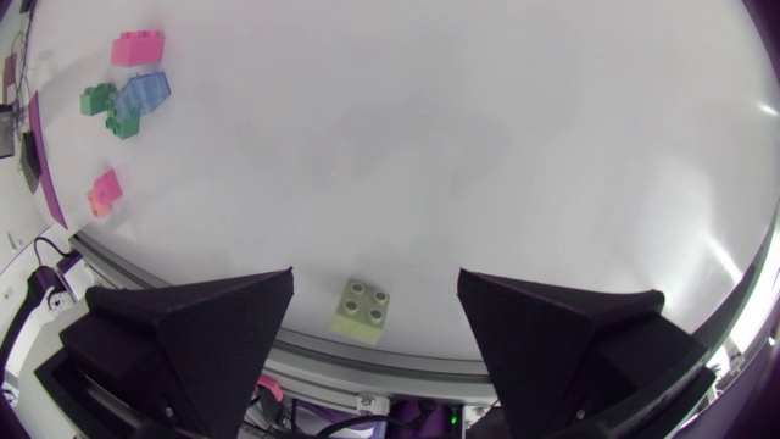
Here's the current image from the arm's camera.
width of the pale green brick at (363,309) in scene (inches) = 1.2
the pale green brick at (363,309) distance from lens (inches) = 6.5
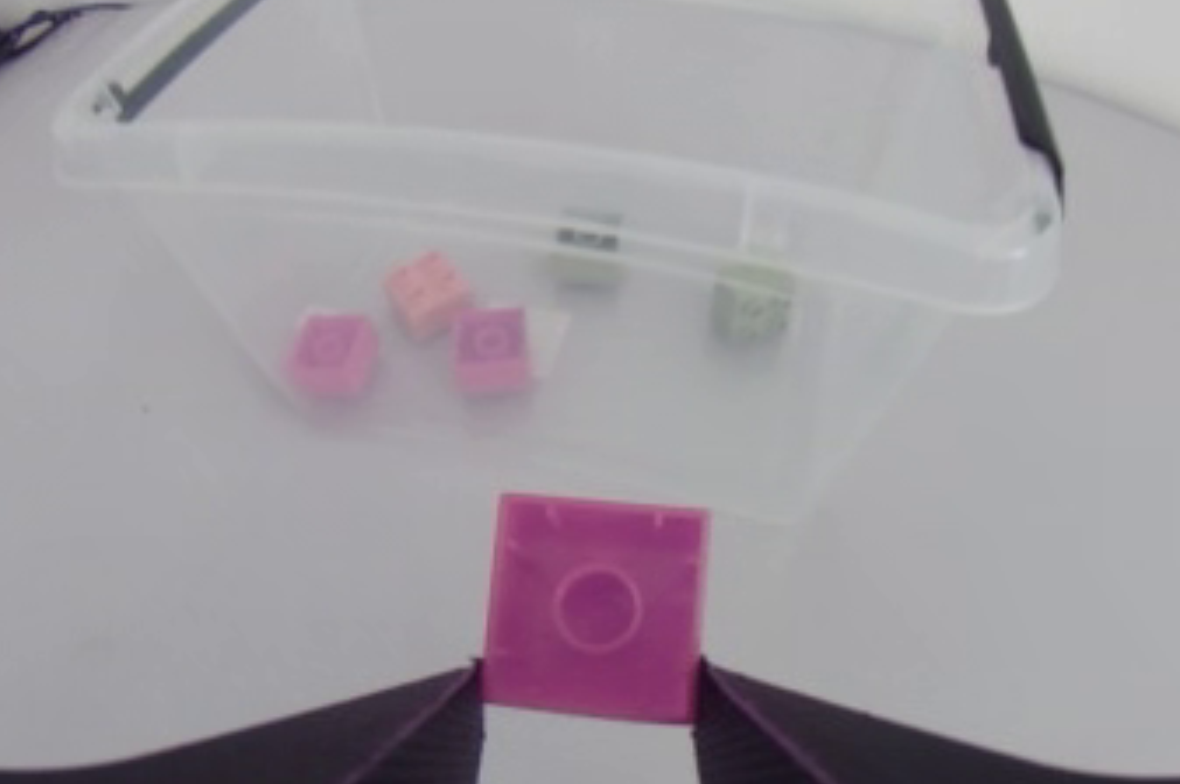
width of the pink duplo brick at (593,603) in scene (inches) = 1.2
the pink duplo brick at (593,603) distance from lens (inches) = 4.3
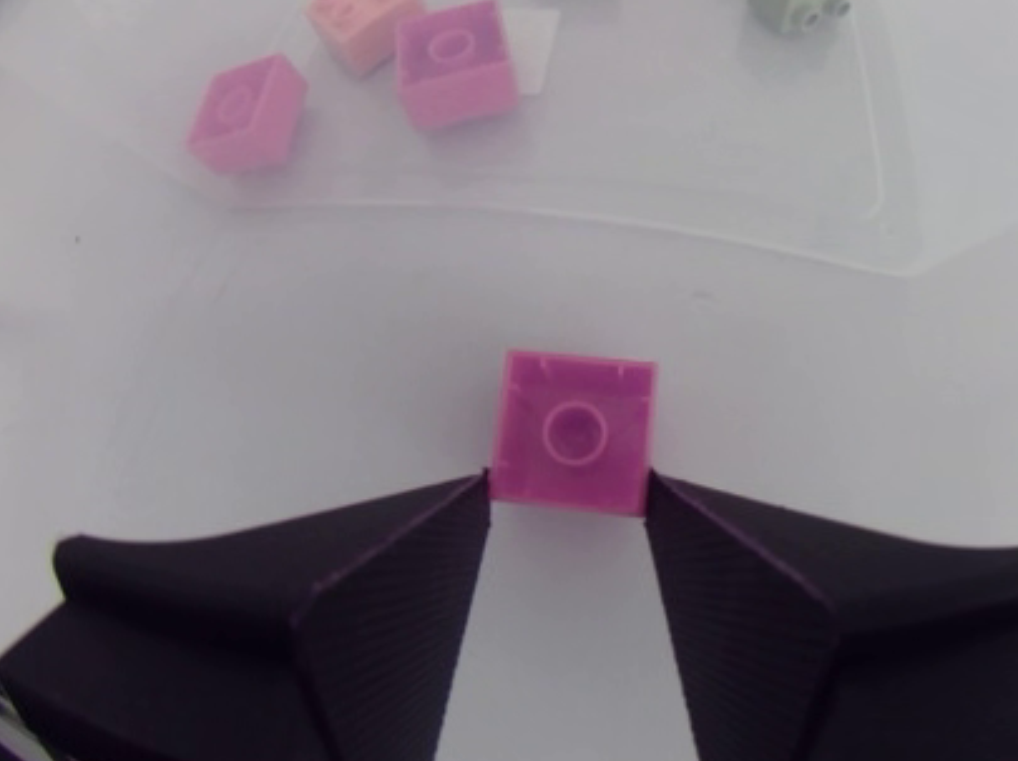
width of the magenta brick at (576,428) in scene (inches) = 1.2
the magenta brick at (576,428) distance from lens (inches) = 4.3
